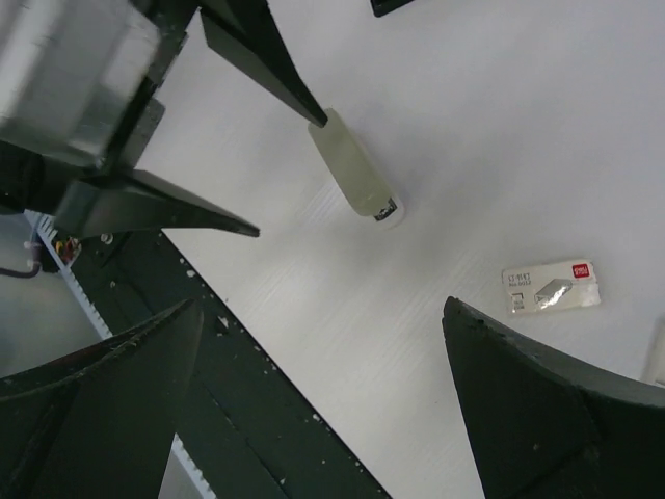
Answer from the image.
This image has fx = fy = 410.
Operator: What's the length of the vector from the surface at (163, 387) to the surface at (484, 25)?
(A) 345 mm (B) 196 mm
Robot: (A) 345 mm
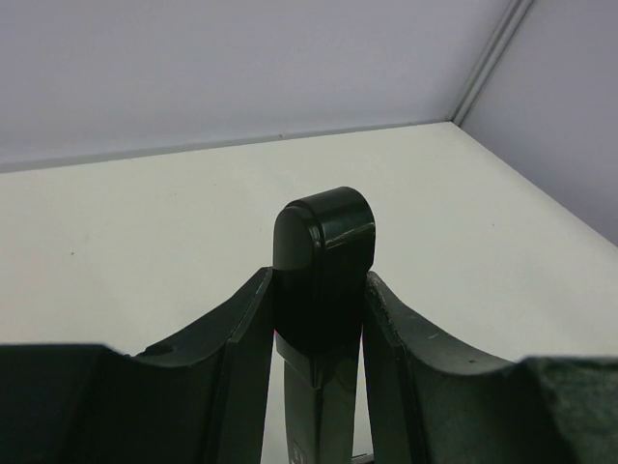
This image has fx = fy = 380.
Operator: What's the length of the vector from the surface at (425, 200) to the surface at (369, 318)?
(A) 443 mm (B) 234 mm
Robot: (A) 443 mm
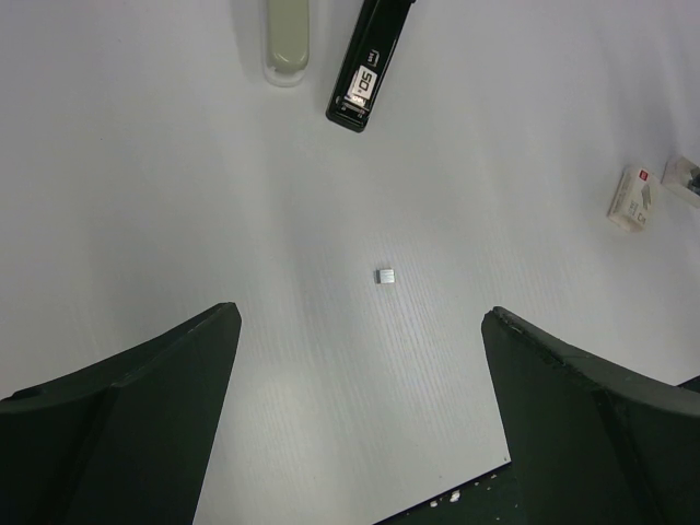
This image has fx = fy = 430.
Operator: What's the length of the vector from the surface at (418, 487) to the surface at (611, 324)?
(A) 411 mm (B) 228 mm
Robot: (B) 228 mm
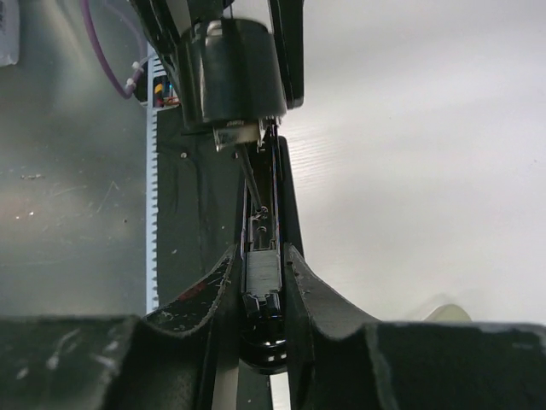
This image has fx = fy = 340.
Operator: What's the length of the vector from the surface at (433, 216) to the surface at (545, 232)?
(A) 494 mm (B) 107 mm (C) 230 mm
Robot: (B) 107 mm
